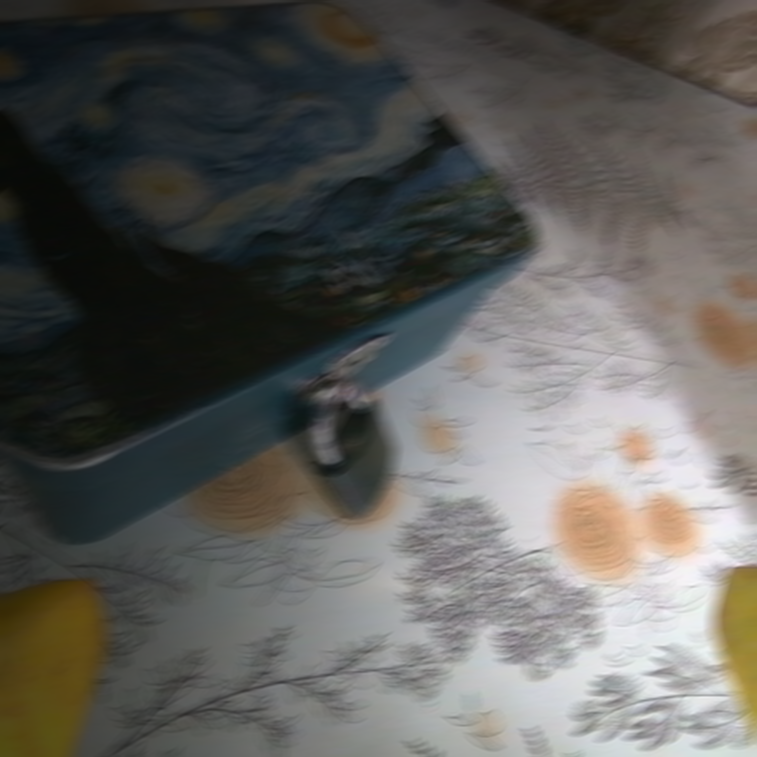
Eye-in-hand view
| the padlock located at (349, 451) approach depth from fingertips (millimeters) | 101 |
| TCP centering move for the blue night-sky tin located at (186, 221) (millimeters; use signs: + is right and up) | -57, 39 |
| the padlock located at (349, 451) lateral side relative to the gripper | left |
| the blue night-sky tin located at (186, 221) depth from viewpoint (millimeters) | 161 |
